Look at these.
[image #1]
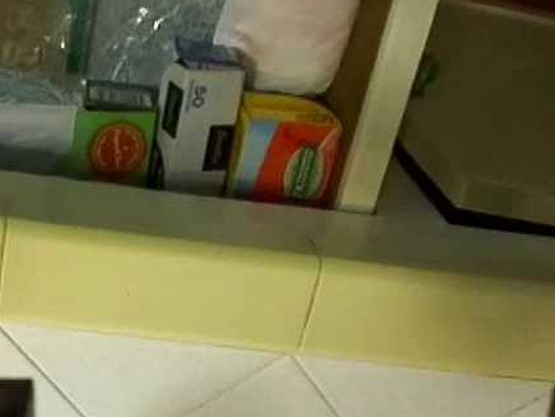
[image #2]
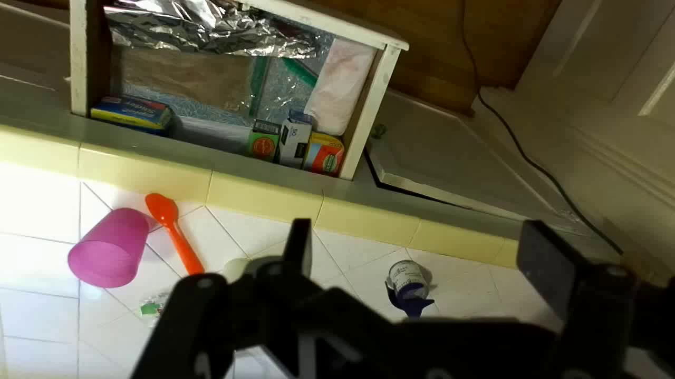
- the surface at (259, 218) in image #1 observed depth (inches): 21
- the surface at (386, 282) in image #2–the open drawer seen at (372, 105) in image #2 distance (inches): 11
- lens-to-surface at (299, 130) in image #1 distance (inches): 23
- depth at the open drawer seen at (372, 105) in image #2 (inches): 24
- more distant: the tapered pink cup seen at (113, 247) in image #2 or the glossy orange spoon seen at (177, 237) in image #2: glossy orange spoon
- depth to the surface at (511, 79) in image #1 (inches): 37
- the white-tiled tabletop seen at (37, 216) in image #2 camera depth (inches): 20
